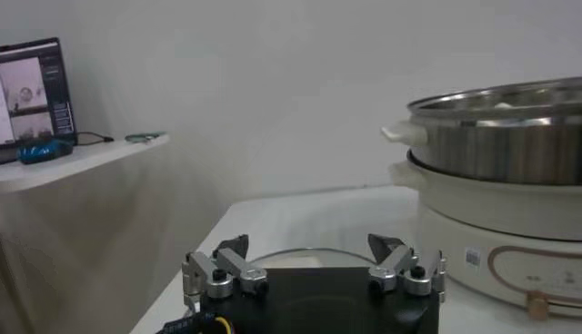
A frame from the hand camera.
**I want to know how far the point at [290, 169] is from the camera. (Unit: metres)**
Close to 0.770 metres.

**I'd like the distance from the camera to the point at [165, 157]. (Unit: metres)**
0.803 metres.

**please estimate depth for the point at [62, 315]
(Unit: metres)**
It's 1.000 metres away.

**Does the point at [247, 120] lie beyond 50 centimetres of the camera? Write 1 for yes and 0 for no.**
1

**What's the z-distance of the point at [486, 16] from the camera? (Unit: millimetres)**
I'd say 624 millimetres.

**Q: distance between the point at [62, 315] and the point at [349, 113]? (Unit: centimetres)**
Just about 114.6 centimetres.

